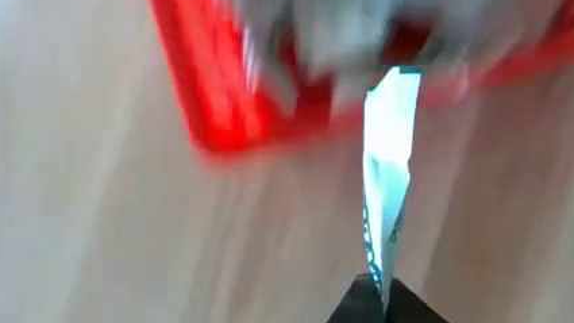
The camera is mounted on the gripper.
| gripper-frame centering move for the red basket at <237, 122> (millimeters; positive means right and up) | -45, 39 |
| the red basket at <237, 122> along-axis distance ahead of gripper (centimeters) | 4.7 |
